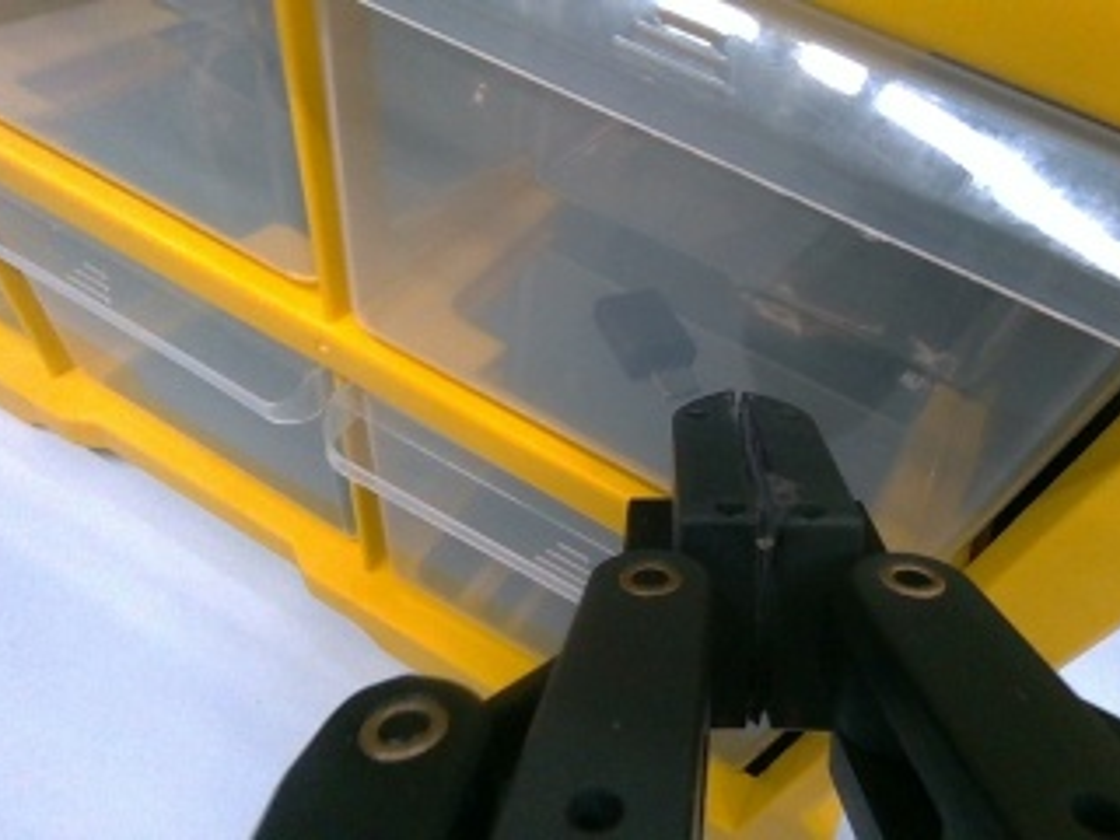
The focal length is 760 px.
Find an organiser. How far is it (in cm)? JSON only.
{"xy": [953, 239], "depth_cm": 7.5}
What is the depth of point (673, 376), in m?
0.098
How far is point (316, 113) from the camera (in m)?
0.116
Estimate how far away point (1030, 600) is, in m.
0.102
